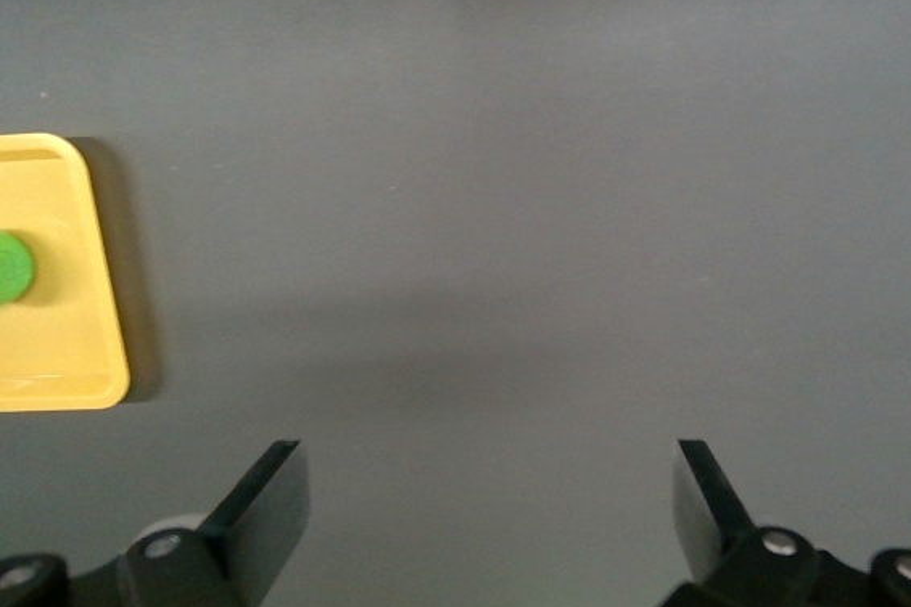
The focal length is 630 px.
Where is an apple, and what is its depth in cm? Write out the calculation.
Pixel: (15, 268)
Edges: (17, 237), (17, 298)
Apparent span = 298 − 237 = 61 px
True span ≈ 5.8 cm
Depth = focal length × true span / apparent span = 630 × 5.8 / 61 = 59.9 cm
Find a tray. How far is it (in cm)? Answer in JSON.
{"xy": [57, 351], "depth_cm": 61.2}
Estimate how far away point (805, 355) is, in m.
0.567
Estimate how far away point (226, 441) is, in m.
0.623
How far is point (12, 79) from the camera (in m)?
0.562
